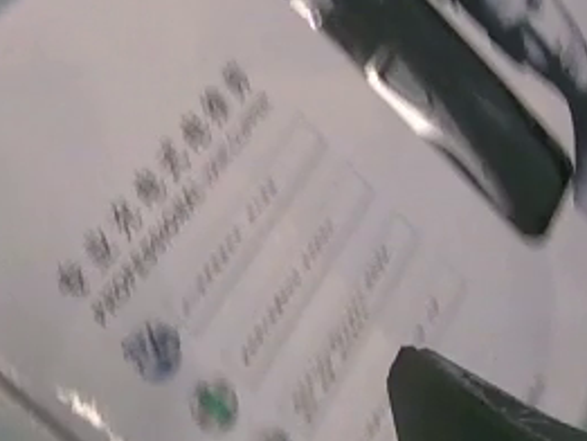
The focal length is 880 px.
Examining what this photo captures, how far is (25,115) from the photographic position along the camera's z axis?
0.656 feet

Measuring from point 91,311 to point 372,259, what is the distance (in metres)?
0.09

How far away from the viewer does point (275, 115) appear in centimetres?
24.2

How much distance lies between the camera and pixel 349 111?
0.847ft

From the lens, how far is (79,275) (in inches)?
7.69

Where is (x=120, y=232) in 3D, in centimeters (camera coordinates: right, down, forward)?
(-4.1, 0.3, 20.5)

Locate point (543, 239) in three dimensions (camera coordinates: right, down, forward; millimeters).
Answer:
(78, 7, 290)

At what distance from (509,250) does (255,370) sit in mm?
102

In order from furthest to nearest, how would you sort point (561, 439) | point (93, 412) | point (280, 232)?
point (280, 232) → point (93, 412) → point (561, 439)

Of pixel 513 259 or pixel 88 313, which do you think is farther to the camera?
pixel 513 259

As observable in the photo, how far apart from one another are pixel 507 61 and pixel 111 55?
0.476 feet

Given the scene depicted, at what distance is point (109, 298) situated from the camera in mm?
198

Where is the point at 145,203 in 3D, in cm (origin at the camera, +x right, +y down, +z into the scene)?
(-3.6, -0.4, 21.1)

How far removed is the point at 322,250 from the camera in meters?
0.24

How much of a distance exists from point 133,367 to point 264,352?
36mm

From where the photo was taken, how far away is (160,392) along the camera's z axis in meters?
0.20

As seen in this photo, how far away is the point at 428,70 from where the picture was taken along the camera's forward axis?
0.924ft

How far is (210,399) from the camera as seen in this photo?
20.5cm

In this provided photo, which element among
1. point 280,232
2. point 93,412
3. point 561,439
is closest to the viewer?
point 561,439

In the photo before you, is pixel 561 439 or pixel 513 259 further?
pixel 513 259

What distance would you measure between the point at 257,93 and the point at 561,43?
0.14 m

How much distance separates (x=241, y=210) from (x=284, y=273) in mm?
20

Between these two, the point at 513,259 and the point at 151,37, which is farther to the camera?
the point at 513,259
